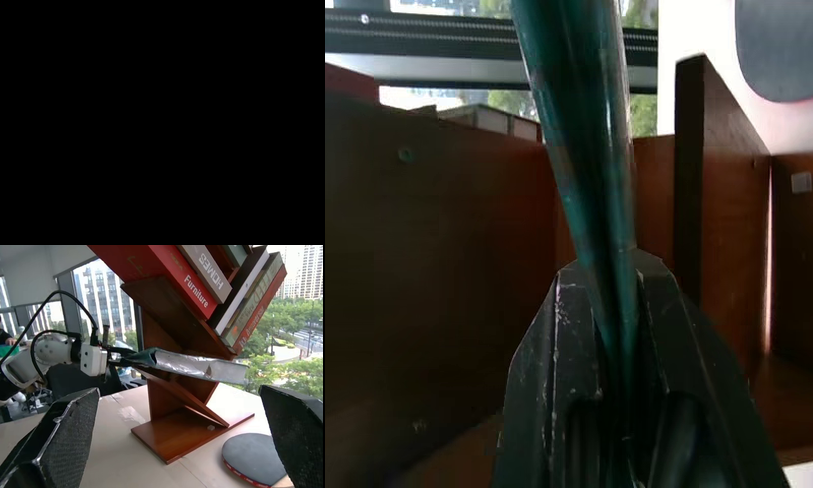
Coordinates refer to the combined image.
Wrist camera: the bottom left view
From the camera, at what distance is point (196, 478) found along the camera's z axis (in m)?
0.39

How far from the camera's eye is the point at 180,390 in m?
0.43

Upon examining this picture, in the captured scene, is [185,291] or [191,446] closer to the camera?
[185,291]

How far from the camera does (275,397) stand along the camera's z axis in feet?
0.29

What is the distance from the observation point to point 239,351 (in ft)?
1.29

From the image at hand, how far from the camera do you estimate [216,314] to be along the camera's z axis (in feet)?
1.25

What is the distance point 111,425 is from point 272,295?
47.7 cm

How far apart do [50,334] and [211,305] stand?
0.939ft

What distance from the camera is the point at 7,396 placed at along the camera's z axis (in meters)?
0.42

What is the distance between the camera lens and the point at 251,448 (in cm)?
44.2

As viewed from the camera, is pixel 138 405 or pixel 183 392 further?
pixel 138 405

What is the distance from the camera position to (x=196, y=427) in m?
0.54

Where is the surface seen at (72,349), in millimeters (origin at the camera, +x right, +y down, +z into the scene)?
(-157, -31, 392)

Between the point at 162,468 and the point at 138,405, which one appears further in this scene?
the point at 138,405

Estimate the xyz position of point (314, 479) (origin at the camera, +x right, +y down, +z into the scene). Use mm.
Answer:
(45, 33, 65)

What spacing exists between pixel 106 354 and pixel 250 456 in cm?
32.7

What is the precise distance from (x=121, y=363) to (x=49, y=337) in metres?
0.14
